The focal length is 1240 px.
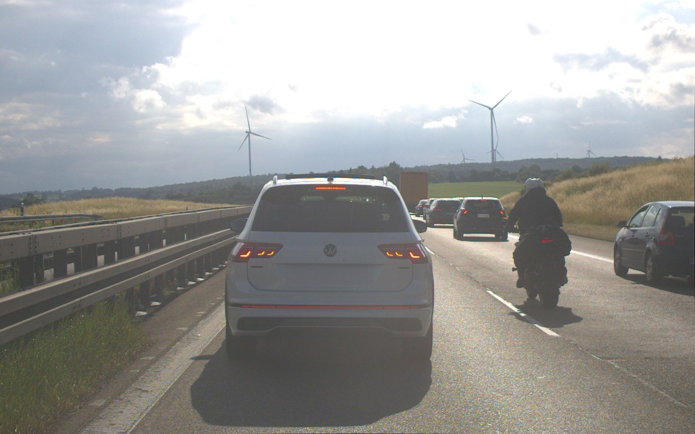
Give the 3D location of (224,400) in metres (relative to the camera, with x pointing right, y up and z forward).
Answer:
(-0.88, -1.37, 9.05)

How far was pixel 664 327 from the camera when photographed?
14438 mm

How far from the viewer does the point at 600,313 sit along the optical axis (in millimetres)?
15791

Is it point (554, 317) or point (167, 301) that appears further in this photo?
point (167, 301)

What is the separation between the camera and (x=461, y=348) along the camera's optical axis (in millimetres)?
12220

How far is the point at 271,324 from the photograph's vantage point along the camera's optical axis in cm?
1008

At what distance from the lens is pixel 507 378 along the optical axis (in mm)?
10252

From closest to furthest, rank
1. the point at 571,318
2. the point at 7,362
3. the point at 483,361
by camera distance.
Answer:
the point at 7,362
the point at 483,361
the point at 571,318

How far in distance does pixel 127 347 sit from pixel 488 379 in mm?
3208

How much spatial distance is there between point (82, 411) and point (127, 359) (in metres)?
1.95

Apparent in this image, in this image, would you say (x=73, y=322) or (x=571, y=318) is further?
(x=571, y=318)

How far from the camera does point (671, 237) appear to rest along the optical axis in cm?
2054

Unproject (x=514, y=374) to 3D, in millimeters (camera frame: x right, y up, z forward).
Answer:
(1432, -1358, 10463)

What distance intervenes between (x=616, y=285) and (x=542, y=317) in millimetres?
5584

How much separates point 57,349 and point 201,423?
174 cm

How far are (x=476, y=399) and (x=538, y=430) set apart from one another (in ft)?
4.07

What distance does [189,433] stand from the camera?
781 cm

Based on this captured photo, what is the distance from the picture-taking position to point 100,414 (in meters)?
8.49

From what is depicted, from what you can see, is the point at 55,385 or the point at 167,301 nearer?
the point at 55,385

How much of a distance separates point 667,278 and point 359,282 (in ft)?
38.6

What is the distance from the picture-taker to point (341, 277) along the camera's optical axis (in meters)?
10.2

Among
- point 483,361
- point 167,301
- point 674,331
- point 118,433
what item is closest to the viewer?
point 118,433

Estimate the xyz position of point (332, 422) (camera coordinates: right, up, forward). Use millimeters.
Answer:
(-81, -1377, 8193)
